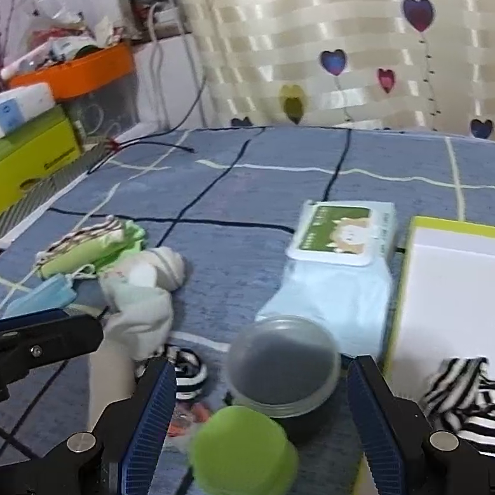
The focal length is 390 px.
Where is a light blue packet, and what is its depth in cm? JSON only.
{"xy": [337, 295], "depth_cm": 26.4}
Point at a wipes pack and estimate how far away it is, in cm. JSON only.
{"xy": [340, 233], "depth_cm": 29.6}
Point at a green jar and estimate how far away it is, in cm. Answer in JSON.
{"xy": [247, 459], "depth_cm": 18.2}
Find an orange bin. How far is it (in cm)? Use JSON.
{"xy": [81, 77], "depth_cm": 67.4}
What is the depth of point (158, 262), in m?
0.356
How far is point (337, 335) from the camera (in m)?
0.261
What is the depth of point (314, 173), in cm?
52.8
